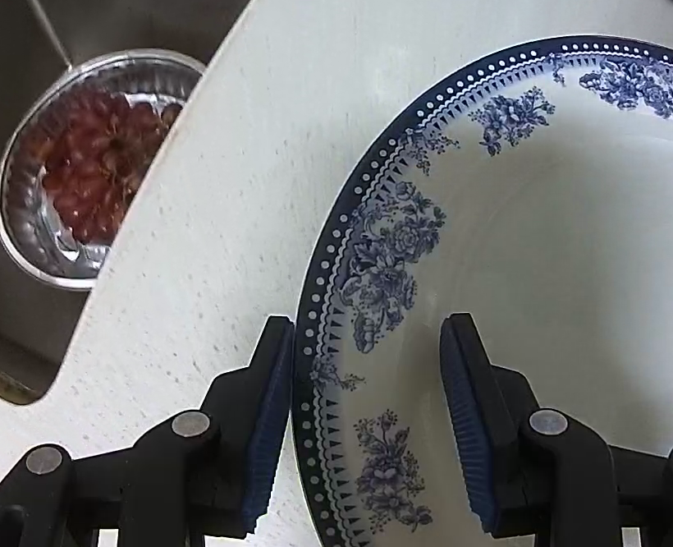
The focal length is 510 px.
the surface at <635, 146> behind the surface at <252, 420> (depth)	2 inches
camera depth of the surface at <643, 229>	6 inches
depth gap the surface at <519, 179> vs the surface at <465, 380>	2 inches
